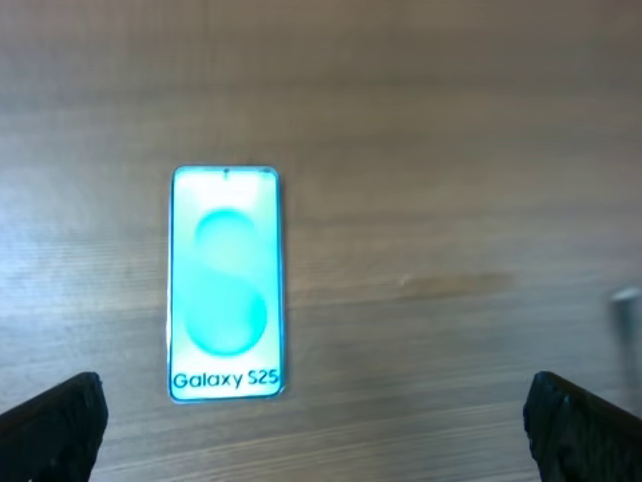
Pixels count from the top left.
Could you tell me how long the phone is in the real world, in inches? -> 5.8 in.
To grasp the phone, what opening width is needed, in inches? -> 2.8 in.
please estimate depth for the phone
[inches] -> 10.7 in.
